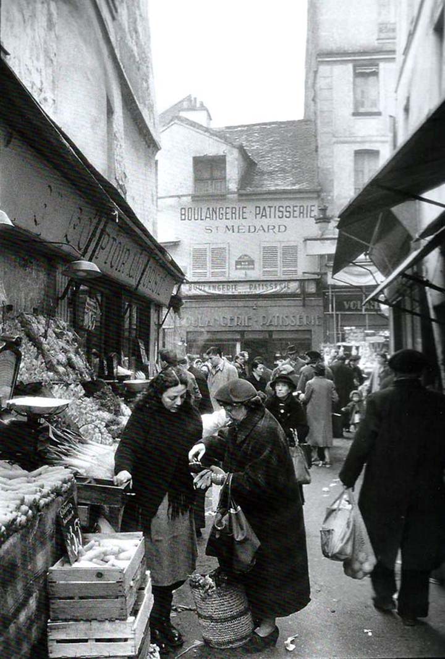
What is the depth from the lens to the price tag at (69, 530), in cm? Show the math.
Edge pixels: (65, 499), (75, 562)
Actual size across the line of sight ≈ 35.7 cm
Size in the image = √((75 − 65)² + (562 − 499)²) = 64 px
Focal length ≈ 630 px
Distance = focal length × actual size / size in the image = 630 × 35.7 / 64 = 351.4 cm
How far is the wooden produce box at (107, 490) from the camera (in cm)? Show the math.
Edge pixels: (76, 490), (131, 494)
Actual size across the line of sight ≈ 36.8 cm
Size in the image = √((131 − 76)² + (494 − 490)²) = 55 px
Distance = focal length × actual size / size in the image = 630 × 36.8 / 55 = 421.5 cm
